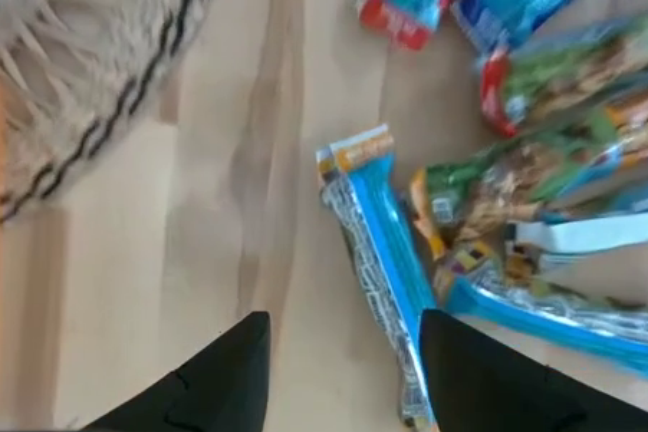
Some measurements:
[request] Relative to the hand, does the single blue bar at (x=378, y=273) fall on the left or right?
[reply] I'm going with right.
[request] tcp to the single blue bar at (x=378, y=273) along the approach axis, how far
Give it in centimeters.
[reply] Around 7.6 cm to go.
